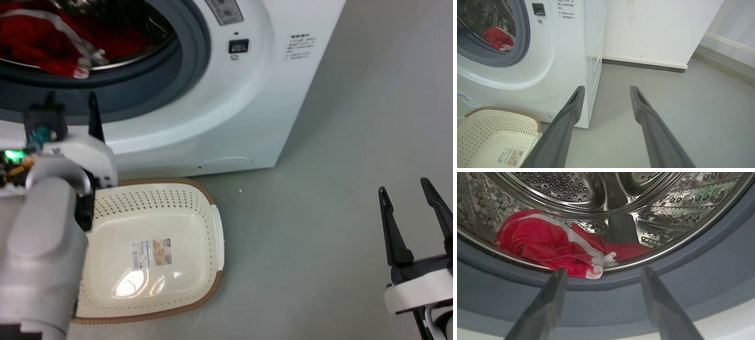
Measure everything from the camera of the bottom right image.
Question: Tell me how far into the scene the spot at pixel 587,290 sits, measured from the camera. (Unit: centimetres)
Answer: Roughly 21.7 cm.

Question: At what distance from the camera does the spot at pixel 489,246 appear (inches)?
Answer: Roughly 8.0 in.

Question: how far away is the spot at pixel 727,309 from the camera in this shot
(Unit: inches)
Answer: Roughly 6.4 in.

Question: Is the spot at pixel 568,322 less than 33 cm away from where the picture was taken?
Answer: Yes.

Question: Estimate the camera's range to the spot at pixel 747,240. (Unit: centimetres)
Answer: Roughly 15.7 cm.

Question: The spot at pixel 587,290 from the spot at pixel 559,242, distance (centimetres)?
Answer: Roughly 8.1 cm.

